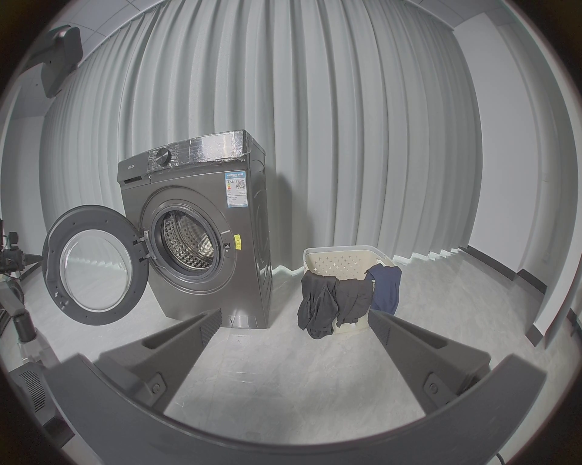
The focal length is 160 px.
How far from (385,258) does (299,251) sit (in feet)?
2.031

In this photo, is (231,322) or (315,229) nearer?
(231,322)

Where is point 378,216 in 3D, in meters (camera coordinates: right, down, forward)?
(0.642, -0.122, 1.074)

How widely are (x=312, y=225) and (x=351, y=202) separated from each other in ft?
1.045

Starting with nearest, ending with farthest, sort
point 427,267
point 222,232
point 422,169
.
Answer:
point 222,232, point 422,169, point 427,267

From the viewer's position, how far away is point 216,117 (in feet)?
2.791

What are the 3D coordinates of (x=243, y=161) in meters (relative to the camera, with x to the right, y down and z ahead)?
(-0.143, -0.216, 0.442)

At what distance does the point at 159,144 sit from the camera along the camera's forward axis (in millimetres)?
845

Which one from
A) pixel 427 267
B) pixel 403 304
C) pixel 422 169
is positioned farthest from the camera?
pixel 427 267

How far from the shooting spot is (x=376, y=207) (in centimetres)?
105.5

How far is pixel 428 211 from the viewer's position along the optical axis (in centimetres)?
112.9

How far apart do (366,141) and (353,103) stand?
0.275 meters

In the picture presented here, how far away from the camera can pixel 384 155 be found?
93.5 cm

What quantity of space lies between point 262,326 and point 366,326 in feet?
1.647

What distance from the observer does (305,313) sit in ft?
1.841

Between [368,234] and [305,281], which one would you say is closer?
[305,281]

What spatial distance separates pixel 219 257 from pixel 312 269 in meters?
0.456

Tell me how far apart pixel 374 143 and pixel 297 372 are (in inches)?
53.96

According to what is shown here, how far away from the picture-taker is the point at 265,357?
56.1cm

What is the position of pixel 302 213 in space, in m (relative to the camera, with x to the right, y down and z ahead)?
(0.076, -0.128, 1.079)

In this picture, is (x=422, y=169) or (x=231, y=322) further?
(x=422, y=169)

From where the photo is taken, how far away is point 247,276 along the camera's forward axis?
1.899ft

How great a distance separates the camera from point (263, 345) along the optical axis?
2.032ft
